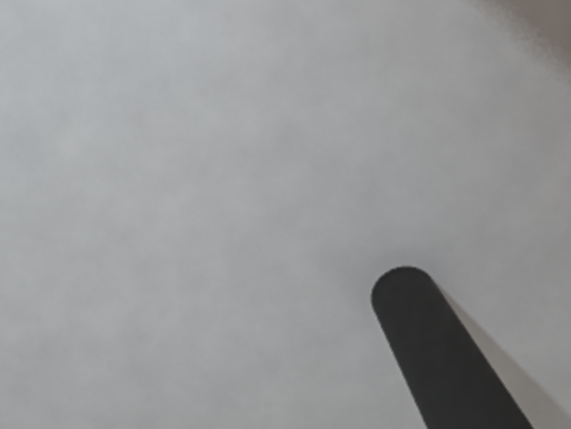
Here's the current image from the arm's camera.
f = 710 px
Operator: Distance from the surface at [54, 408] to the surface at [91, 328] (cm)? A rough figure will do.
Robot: approximately 14 cm
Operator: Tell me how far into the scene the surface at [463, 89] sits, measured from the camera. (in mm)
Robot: approximately 904 mm
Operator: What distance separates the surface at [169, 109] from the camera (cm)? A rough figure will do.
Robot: approximately 88 cm
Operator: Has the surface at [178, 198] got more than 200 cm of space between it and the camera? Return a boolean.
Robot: false
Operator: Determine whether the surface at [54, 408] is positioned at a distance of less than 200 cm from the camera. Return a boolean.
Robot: true
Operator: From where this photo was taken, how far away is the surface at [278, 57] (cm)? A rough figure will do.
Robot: approximately 87 cm
